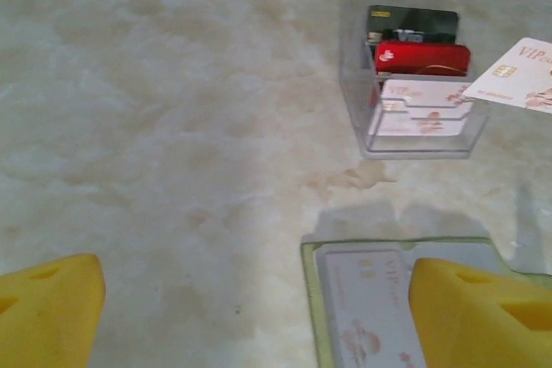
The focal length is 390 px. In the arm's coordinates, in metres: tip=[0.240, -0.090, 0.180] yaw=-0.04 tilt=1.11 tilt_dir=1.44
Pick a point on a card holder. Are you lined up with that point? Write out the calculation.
Card holder: pixel (312, 289)
Where the gripper would land if lowered vertically: (200, 361)
Error right in the picture: about 0.071 m
Error up in the picture: about 0.045 m
Picture right, in the arm's axes = (cos(yaw), sin(yaw)) = (cos(-0.04), sin(-0.04)) = (0.999, -0.040)
Picture up, in the arm's axes = (-sin(yaw), cos(yaw)) = (0.040, 0.999)
Move = error right * picture right + error up * picture up = 0.071 * (0.999, -0.040) + 0.045 * (0.040, 0.999) = (0.073, 0.042) m
New position = tip + move = (0.240, -0.090) + (0.073, 0.042) = (0.313, -0.048) m
Distance to move = sqrt(0.073^2 + 0.042^2) = 0.084 m
Lined up (within 0.02 m)? 0.084 >= 0.02, so no
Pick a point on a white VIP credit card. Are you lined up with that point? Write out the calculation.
White VIP credit card: pixel (527, 81)
Where the gripper would land if lowered vertically: (200, 361)
Error right in the picture: about 0.185 m
Error up in the picture: about 0.149 m
Picture right, in the arm's axes = (cos(yaw), sin(yaw)) = (cos(-0.04), sin(-0.04)) = (0.999, -0.040)
Picture up, in the arm's axes = (-sin(yaw), cos(yaw)) = (0.040, 0.999)
Move = error right * picture right + error up * picture up = 0.185 * (0.999, -0.040) + 0.149 * (0.040, 0.999) = (0.191, 0.141) m
New position = tip + move = (0.240, -0.090) + (0.191, 0.141) = (0.431, 0.051) m
Distance to move = sqrt(0.191^2 + 0.141^2) = 0.237 m
Lined up (within 0.02 m)? 0.237 >= 0.02, so no
